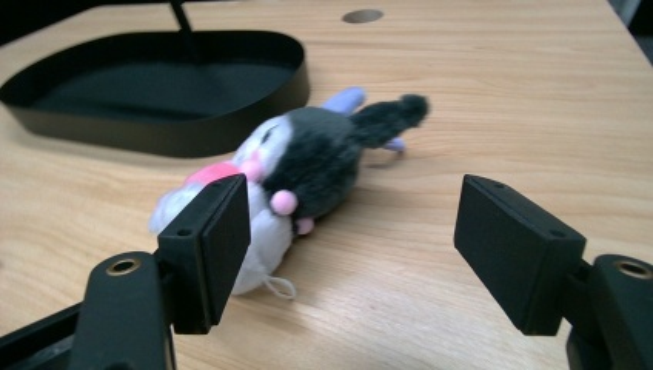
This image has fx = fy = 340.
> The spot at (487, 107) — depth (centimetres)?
23 centimetres
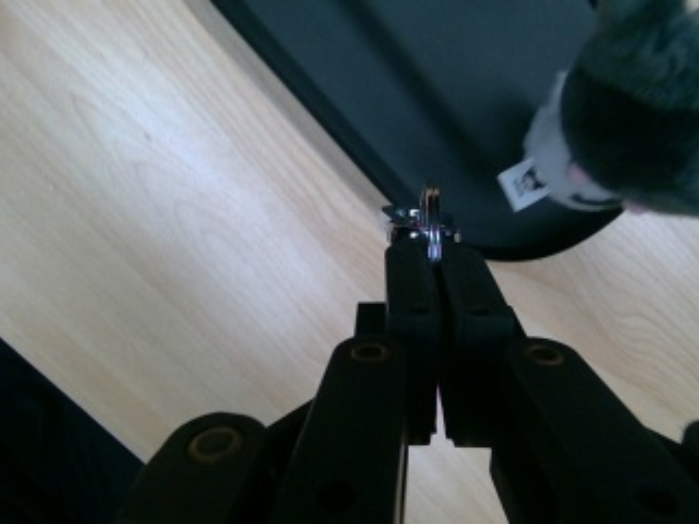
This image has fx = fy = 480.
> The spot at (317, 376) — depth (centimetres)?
29 centimetres
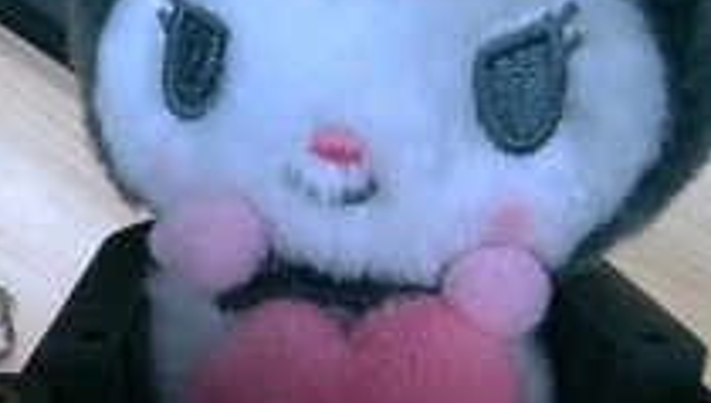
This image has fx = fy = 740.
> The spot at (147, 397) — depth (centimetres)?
8 centimetres
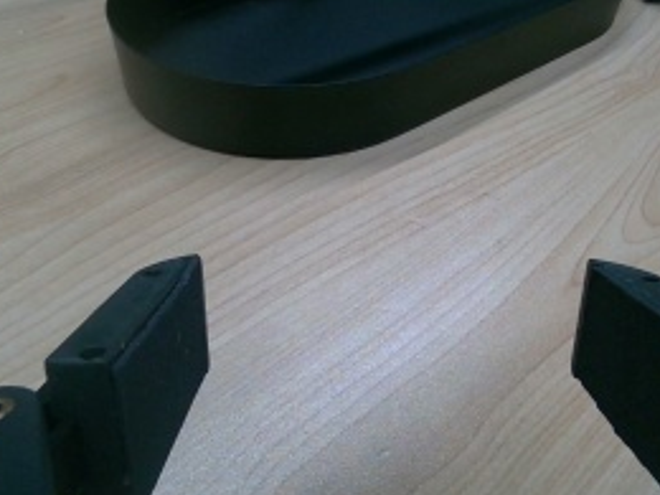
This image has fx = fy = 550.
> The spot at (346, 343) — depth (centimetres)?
16 centimetres
